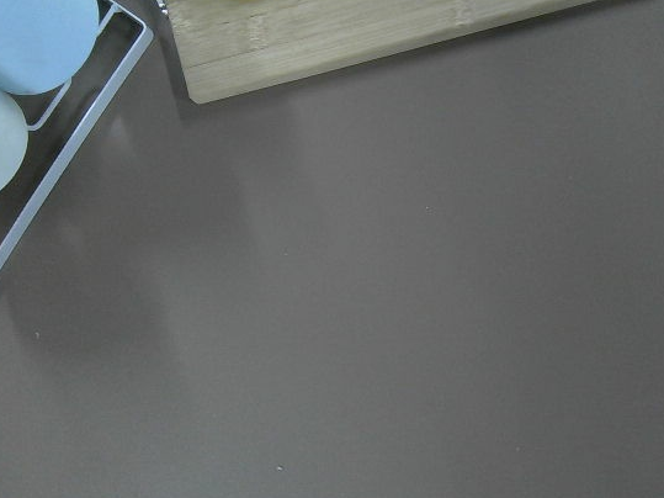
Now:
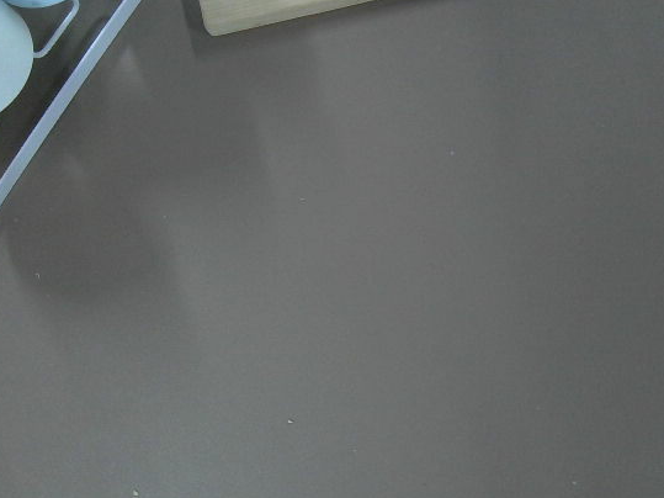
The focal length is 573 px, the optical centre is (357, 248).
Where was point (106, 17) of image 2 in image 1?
[97, 90]
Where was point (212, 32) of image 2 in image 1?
[196, 101]
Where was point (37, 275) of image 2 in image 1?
[37, 334]
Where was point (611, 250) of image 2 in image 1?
[582, 295]
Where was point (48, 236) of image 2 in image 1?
[46, 296]
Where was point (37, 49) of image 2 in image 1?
[32, 123]
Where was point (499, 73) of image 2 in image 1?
[469, 130]
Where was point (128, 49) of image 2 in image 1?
[119, 119]
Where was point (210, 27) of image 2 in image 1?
[194, 97]
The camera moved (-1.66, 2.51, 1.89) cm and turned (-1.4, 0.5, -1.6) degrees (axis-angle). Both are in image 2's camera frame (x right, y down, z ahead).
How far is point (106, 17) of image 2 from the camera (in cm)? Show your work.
Match in image 1: (97, 90)
Lens distortion: small
Corrected for the turn = (97, 90) rotated by (1.4, -0.5, 1.6) degrees = (94, 67)
Disparity in y = 67 - 17 = 50 px
Pixels from centre = 67 - 248 = -181 px
Depth = (focal length × move down - pixels from centre × move ahead) / disparity = (573 × 2.51 - (-181) × 1.89) / 50 = (1438.23 - (-342.09)) / 50 = 1780.32 / 50 = 35.6 cm
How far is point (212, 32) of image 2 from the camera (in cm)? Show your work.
Match in image 1: (196, 101)
Lens distortion: small
Corrected for the turn = (196, 101) rotated by (1.4, -0.5, 1.6) degrees = (194, 81)
Disparity in y = 81 - 32 = 49 px
Pixels from centre = 81 - 248 = -167 px
Depth = (focal length × move down - pixels from centre × move ahead) / disparity = (573 × 2.51 - (-167) × 1.89) / 49 = (1438.23 - (-315.63)) / 49 = 1753.86 / 49 = 35.8 cm
